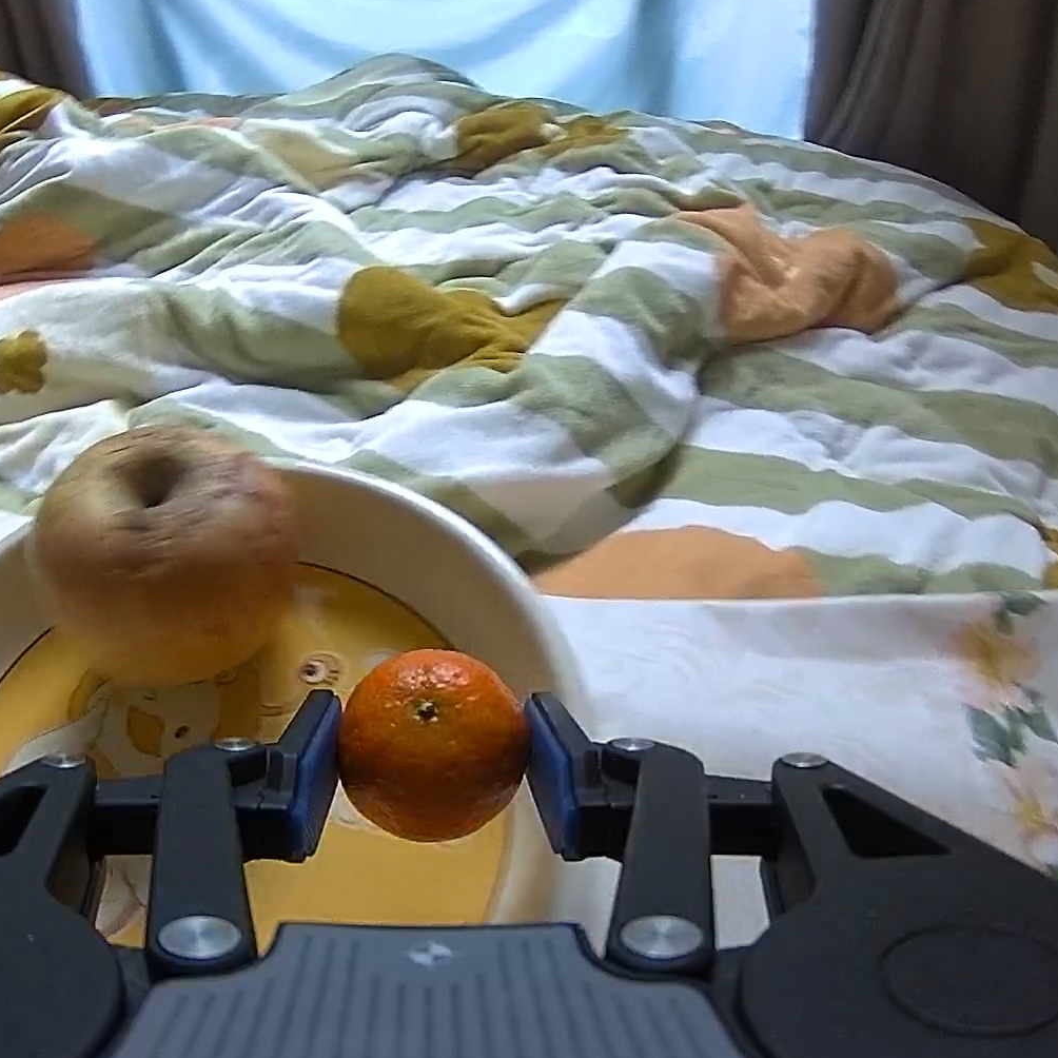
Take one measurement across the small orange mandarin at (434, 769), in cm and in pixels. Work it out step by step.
Physical size: about 3.3 cm
Endpoints: (434, 649), (434, 842)
Apparent size = 842 - 649 = 193 px
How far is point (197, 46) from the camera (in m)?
1.228
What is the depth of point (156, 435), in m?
0.202
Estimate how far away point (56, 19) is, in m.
1.061
